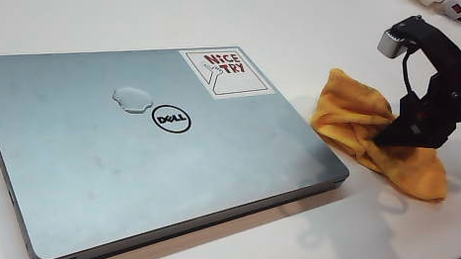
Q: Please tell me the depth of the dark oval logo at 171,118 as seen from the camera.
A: 44 cm
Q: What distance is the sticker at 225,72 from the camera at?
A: 53 cm
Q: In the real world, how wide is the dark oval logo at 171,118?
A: 4 cm
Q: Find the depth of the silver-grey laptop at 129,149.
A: 40 cm
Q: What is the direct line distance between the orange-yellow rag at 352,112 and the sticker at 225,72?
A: 16 cm
